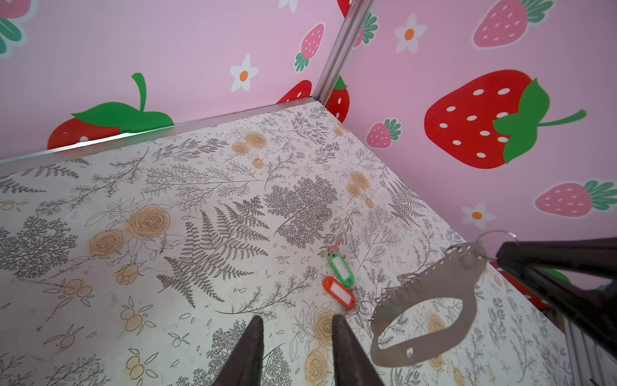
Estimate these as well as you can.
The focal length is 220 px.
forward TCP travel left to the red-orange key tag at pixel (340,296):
141 millimeters
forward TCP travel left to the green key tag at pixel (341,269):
172 millimeters
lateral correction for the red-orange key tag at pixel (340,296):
Right
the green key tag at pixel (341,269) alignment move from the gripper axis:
Right 62 millimeters and down 129 millimeters
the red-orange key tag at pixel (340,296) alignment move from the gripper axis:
Right 56 millimeters and down 143 millimeters
